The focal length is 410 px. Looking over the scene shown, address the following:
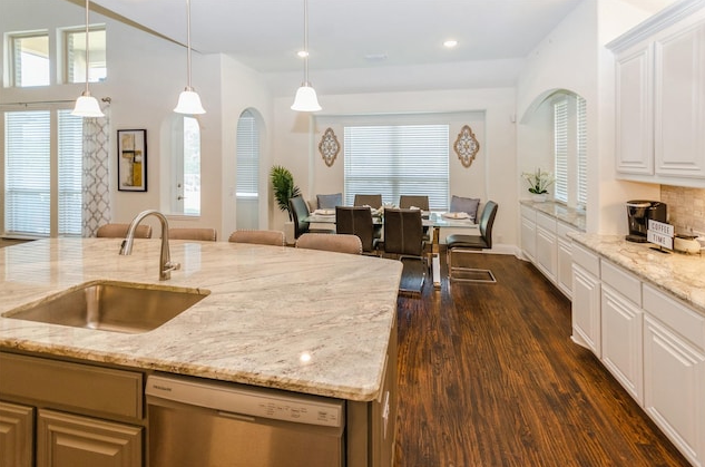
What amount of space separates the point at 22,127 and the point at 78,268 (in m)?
6.43

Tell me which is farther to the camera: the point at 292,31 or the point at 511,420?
the point at 292,31

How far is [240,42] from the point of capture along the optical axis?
5.17 m

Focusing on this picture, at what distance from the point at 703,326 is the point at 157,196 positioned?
20.3 feet

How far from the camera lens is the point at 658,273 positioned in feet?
6.78

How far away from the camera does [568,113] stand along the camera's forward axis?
5.53 meters

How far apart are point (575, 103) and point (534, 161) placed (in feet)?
4.16

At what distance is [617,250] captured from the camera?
2.66 m

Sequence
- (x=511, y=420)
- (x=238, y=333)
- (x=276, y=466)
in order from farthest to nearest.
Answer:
(x=511, y=420) > (x=238, y=333) > (x=276, y=466)

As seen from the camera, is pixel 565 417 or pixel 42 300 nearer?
pixel 42 300

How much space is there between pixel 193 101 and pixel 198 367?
2.40 m

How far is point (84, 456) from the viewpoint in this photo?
48.4 inches

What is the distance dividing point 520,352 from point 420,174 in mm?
4930

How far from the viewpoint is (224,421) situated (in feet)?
3.58

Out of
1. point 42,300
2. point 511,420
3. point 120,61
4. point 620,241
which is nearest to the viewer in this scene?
point 42,300

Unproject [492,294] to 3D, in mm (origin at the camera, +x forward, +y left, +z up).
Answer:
(4768, -1650, -720)

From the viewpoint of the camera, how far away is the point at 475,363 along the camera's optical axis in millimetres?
3053

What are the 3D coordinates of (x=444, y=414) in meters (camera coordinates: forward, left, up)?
(2.41, -0.55, -1.07)

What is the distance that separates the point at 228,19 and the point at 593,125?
12.4ft

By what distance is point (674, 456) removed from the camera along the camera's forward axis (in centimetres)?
201

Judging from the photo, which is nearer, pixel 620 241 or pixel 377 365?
pixel 377 365

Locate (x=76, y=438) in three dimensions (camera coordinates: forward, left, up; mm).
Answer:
(1233, 837, -621)

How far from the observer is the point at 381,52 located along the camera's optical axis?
5.71m
